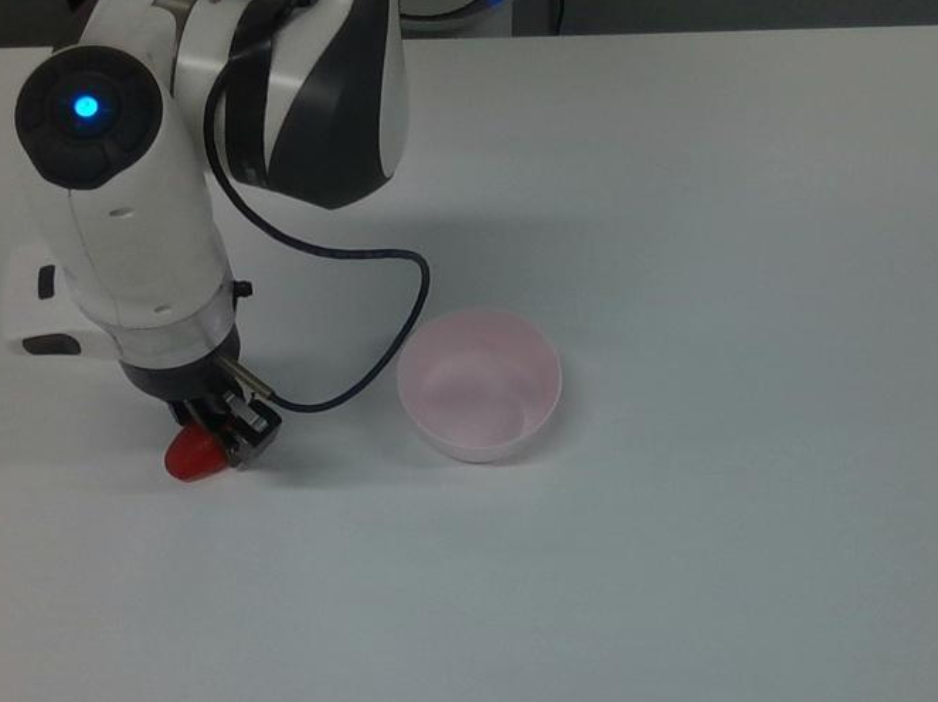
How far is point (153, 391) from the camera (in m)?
0.78
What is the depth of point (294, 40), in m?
0.65
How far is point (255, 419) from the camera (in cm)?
81.6
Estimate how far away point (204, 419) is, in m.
0.83
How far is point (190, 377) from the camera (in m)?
0.76
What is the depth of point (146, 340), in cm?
70.3
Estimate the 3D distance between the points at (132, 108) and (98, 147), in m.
0.03
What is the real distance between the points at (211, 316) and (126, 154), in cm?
13.9
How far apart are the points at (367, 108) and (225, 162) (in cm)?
8.5
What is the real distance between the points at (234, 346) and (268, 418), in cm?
5.6
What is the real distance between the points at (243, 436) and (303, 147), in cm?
22.3
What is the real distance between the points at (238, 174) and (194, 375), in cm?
13.5
